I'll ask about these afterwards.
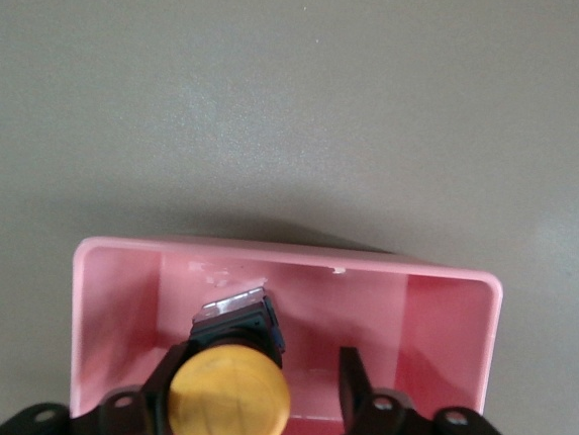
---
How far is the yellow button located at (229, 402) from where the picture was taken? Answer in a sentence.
The camera is separated from the yellow button located at (229, 402) by 12.0cm.

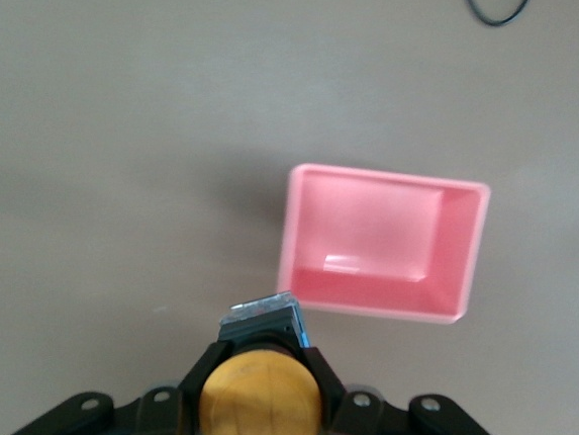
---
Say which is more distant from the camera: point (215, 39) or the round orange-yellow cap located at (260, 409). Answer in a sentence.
Between the round orange-yellow cap located at (260, 409) and point (215, 39), the one that lies farther from the camera is point (215, 39).

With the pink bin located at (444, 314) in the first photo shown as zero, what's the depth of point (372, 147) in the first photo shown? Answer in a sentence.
With the pink bin located at (444, 314) in the first photo shown set to zero depth, point (372, 147) in the first photo shown sits at 3.1cm.

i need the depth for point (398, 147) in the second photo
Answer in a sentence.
Point (398, 147) in the second photo sits 34.9cm from the camera.

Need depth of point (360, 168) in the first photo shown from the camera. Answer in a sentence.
Seen from the camera, point (360, 168) in the first photo shown lies at a depth of 19.8cm.

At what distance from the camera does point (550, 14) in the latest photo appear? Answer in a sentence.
The camera is separated from point (550, 14) in the latest photo by 32.7cm.

